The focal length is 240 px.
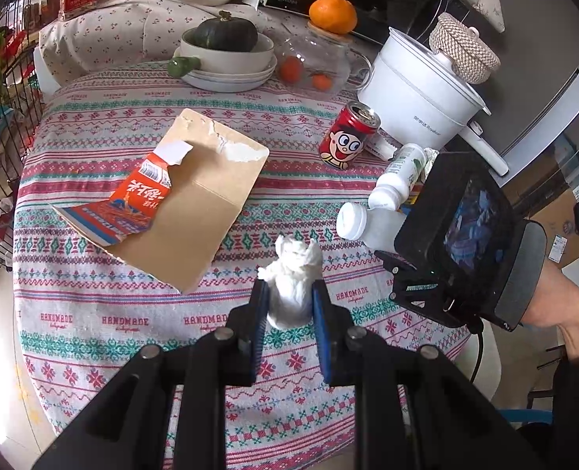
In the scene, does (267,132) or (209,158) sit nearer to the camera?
(209,158)

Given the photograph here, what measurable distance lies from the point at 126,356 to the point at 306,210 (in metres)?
0.23

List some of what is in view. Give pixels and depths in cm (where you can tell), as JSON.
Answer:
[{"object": "patterned tablecloth", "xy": [102, 325], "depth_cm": 13.9}, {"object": "glass jar", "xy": [315, 65]}, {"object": "white electric pot", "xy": [421, 97], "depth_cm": 30.2}, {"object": "torn cardboard carton", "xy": [173, 199], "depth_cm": 21.4}, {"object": "green squash", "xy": [226, 46], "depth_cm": 25.8}, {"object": "crumpled white tissue", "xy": [293, 282], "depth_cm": 11.6}]

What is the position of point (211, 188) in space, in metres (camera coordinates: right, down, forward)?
(-0.079, -0.047, 0.233)

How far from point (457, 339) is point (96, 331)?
41.2 centimetres

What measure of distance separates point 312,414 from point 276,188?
0.760 ft

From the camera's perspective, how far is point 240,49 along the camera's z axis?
0.888ft

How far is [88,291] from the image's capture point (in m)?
0.15

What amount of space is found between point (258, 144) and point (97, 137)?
0.21 meters

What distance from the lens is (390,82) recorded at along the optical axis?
0.33 m

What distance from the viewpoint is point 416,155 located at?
32.4 cm

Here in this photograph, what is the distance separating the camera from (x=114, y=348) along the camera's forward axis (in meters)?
0.14

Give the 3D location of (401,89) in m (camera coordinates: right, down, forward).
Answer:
(0.186, -0.238, 0.317)

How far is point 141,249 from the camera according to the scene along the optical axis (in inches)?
6.25

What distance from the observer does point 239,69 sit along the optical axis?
0.28 meters

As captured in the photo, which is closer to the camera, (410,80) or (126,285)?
(126,285)

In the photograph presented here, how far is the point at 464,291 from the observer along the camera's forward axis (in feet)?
0.39

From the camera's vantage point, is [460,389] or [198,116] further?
[198,116]
